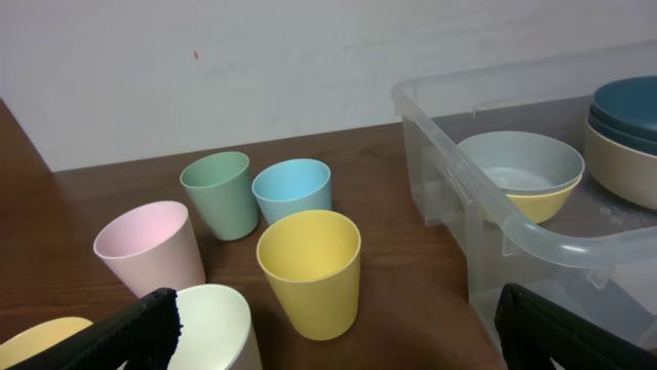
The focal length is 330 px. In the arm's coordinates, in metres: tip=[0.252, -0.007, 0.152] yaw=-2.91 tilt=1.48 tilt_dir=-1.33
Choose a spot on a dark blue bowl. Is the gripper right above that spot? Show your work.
Dark blue bowl: pixel (623, 106)
Going straight down, the gripper lands: below the image
Error right in the image ≈ 0.286 m
Error up in the image ≈ 0.258 m
Image right, in the arm's axes = (cos(yaw), sin(yaw)) = (cos(-2.91), sin(-2.91)) = (-0.973, -0.230)
Image up, in the arm's axes = (-sin(yaw), cos(yaw)) = (0.230, -0.973)
Move = error right × image right + error up × image up = 0.286 × (-0.973, -0.230) + 0.258 × (0.230, -0.973) = (-0.219, -0.317) m
New position = tip + move = (0.252, -0.007) + (-0.219, -0.317) = (0.033, -0.324) m
Length of the move = √((-0.219)² + (-0.317)²) = 0.385 m
Lined up (within 0.02 m)? 0.385 ≥ 0.02, so no
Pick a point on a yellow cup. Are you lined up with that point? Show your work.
Yellow cup: pixel (309, 246)
Going straight down, the gripper lands: below the image
Error right in the image ≈ -0.030 m
Error up in the image ≈ 0.153 m
Image right, in the arm's axes = (cos(yaw), sin(yaw)) = (cos(-2.91), sin(-2.91)) = (-0.973, -0.230)
Image up, in the arm's axes = (-sin(yaw), cos(yaw)) = (0.230, -0.973)
Move = error right × image right + error up × image up = -0.030 × (-0.973, -0.230) + 0.153 × (0.230, -0.973) = (0.064, -0.142) m
New position = tip + move = (0.252, -0.007) + (0.064, -0.142) = (0.316, -0.149) m
Length of the move = √(0.064² + (-0.142)²) = 0.156 m
Lined up (within 0.02 m)? 0.156 ≥ 0.02, so no
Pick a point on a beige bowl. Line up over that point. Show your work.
Beige bowl: pixel (621, 165)
Going straight down, the gripper lands: below the image
Error right in the image ≈ 0.261 m
Error up in the image ≈ 0.208 m
Image right, in the arm's axes = (cos(yaw), sin(yaw)) = (cos(-2.91), sin(-2.91)) = (-0.973, -0.230)
Image up, in the arm's axes = (-sin(yaw), cos(yaw)) = (0.230, -0.973)
Move = error right × image right + error up × image up = 0.261 × (-0.973, -0.230) + 0.208 × (0.230, -0.973) = (-0.206, -0.262) m
New position = tip + move = (0.252, -0.007) + (-0.206, -0.262) = (0.046, -0.269) m
Length of the move = √((-0.206)² + (-0.262)²) = 0.333 m
Lined up already (within 0.02 m)? 0.333 ≥ 0.02, so no
